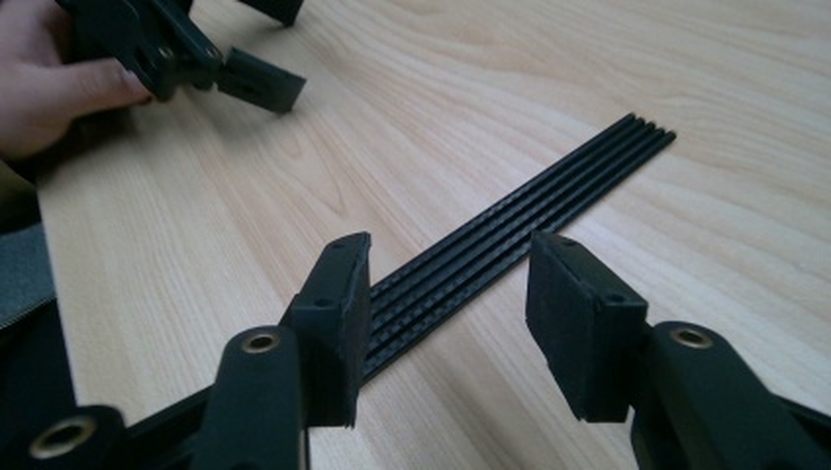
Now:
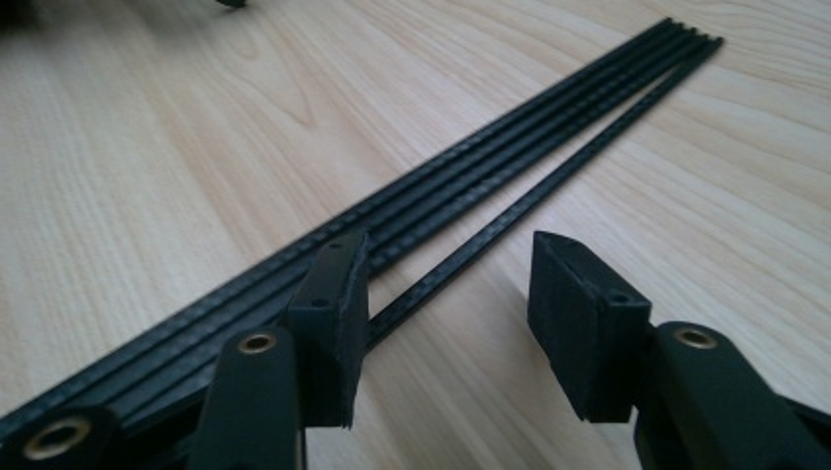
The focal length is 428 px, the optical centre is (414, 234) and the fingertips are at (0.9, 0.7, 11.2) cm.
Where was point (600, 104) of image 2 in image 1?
[573, 191]
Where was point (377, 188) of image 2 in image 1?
[396, 268]
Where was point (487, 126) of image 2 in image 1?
[483, 212]
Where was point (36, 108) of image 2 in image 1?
[138, 203]
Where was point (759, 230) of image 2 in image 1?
[695, 297]
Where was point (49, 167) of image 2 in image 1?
[151, 251]
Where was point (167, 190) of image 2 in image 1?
[237, 270]
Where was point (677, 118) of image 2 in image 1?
[633, 200]
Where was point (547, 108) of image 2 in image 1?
[531, 196]
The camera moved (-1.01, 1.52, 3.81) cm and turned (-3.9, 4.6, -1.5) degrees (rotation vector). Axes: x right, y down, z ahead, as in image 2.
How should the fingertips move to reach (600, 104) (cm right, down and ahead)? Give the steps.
Match in image 1: (573, 191)
Lens distortion: small
Without the rotation = (573, 191) rotated by (3.9, -4.6, 1.5) degrees = (538, 167)
Parallax in y = 167 - 104 = 63 px
Pixels from centre = 167 - 234 = -67 px
Depth = (focal length * move down - pixels from centre * move ahead) / parallax = (428 * 1.52 - (-67) * 3.81) / 63 = (650.56 - (-255.27)) / 63 = 905.83 / 63 = 14.4 cm
Right of the camera = (x - centre x) * depth / focal length = (600 - 414) * 14.4 / 428 = 6.3 cm
Down from the camera = (y - centre y) * depth / focal length = (104 - 234) * 14.4 / 428 = -4.4 cm
Offset = (right, down, depth) - fingertips = (6.3, -4.4, 14.4) - (0.9, 0.7, 11.2) = (5.4, -5.1, 3.2) cm
Would the fingertips close on that exact spot? no
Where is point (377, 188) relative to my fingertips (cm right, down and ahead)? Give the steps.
Match in image 1: (396, 268)
Lens distortion: small
Without the rotation = (396, 268) rotated by (3.9, -4.6, 1.5) degrees = (361, 238)
Parallax in y = 238 - 188 = 50 px
Pixels from centre = 238 - 234 = 4 px
Depth = (focal length * move down - pixels from centre * move ahead) / parallax = (428 * 1.52 - 4 * 3.81) / 50 = (650.56 - 15.24) / 50 = 635.32 / 50 = 12.7 cm
Right of the camera = (x - centre x) * depth / focal length = (377 - 414) * 12.7 / 428 = -1.1 cm
Down from the camera = (y - centre y) * depth / focal length = (188 - 234) * 12.7 / 428 = -1.4 cm
Offset = (right, down, depth) - fingertips = (-1.1, -1.4, 12.7) - (0.9, 0.7, 11.2) = (-2.0, -2.1, 1.5) cm
Would the fingertips close on that exact spot? no
